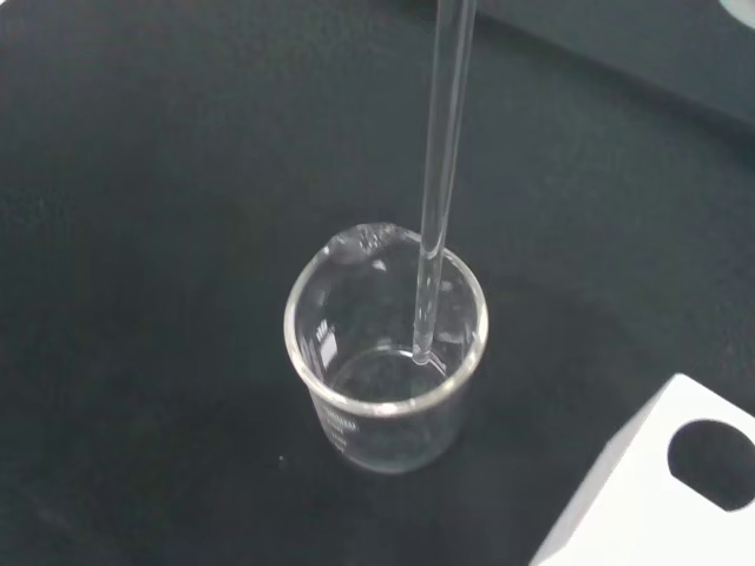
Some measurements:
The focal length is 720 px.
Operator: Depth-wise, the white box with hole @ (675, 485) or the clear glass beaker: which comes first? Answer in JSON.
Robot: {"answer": "white box with hole"}
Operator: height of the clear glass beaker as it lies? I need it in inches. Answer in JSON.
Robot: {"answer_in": 3.9}
